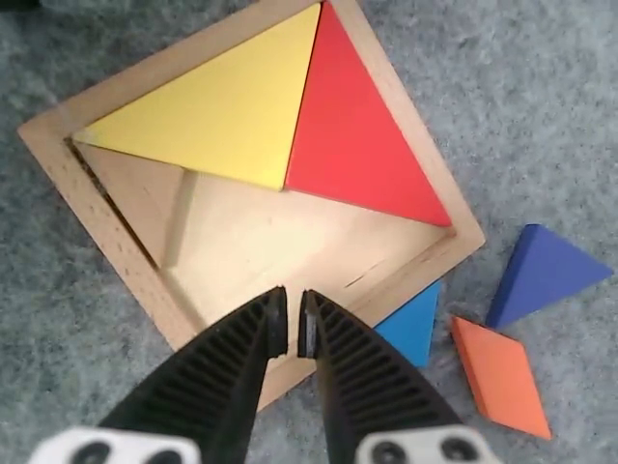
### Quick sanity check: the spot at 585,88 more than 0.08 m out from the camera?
Yes.

